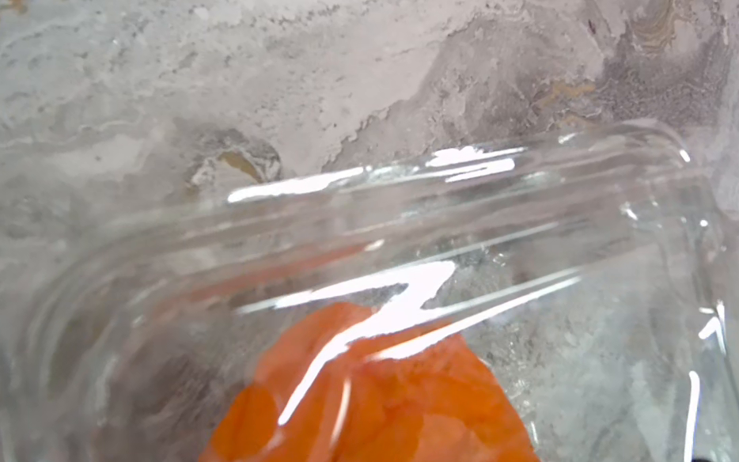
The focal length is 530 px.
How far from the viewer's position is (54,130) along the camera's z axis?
0.121 metres

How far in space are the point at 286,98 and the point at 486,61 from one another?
2.67 inches

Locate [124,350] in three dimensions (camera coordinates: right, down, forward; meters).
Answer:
(-0.052, 0.023, 0.124)

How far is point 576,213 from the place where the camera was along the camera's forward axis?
0.177 m

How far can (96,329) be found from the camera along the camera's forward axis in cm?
12.3

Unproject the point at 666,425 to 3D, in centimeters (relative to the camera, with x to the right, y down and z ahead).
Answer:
(10.8, 6.5, 18.7)

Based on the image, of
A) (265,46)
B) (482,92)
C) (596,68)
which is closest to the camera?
(265,46)

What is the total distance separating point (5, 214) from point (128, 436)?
5.0cm

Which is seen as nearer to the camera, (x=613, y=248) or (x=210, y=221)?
(x=210, y=221)

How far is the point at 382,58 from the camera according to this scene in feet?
0.501

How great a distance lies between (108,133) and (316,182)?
4.9 cm

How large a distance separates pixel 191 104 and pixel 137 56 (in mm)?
15

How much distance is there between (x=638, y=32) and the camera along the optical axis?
0.647ft

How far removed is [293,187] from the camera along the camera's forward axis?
0.141 meters

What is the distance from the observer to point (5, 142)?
0.118 meters

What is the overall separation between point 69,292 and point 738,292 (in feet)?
0.770

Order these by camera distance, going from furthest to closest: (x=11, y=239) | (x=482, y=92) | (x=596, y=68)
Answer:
(x=596, y=68) → (x=482, y=92) → (x=11, y=239)

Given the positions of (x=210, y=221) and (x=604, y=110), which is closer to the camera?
(x=210, y=221)

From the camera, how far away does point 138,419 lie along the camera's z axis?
125mm

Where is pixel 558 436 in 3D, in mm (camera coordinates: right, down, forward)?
(61, 60, 168)

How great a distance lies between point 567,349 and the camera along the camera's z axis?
17.2cm
